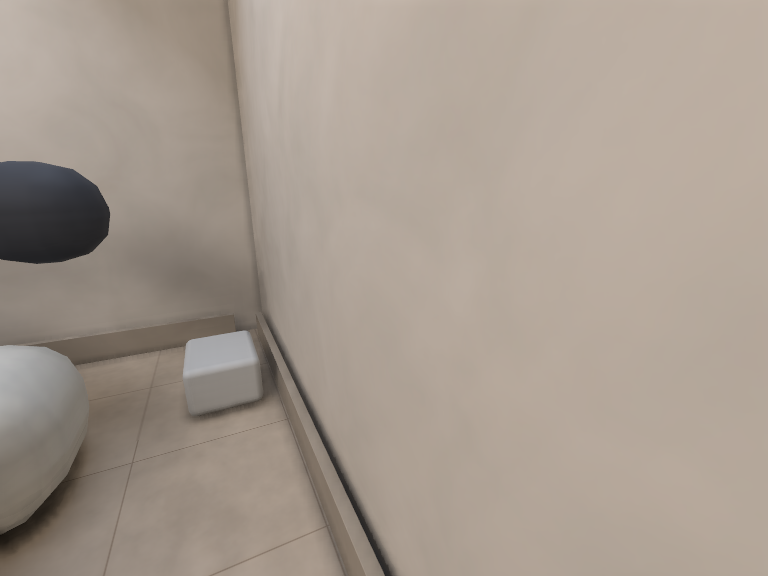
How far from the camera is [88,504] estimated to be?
90.5 centimetres

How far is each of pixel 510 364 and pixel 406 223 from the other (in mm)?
202

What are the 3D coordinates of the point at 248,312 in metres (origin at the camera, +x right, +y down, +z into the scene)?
(-0.751, 0.136, 1.970)

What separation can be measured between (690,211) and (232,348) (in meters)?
1.416

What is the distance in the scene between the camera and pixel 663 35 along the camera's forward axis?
172 mm

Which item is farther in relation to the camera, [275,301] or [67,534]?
[275,301]

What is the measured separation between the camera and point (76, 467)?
1025 mm

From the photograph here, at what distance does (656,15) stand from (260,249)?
5.547 ft

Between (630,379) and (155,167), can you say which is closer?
(630,379)

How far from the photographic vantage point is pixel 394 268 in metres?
0.462

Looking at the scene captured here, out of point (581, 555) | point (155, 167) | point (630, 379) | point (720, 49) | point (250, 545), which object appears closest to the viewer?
point (720, 49)

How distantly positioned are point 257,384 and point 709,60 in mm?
1372

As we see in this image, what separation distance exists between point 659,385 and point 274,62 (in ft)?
3.487

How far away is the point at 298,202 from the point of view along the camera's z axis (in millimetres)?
888

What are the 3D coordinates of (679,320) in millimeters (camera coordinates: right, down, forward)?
(151, 17, 182)

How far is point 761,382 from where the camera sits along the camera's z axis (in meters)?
0.157

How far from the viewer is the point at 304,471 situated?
1003mm

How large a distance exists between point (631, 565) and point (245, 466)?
3.383 feet

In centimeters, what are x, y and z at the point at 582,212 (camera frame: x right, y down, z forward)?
(12.4, -4.7, 22.1)

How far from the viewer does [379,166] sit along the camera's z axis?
46.2 centimetres

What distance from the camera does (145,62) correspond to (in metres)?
1.519

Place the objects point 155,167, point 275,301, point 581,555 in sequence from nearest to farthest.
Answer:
1. point 581,555
2. point 275,301
3. point 155,167

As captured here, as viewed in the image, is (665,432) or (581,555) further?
(581,555)
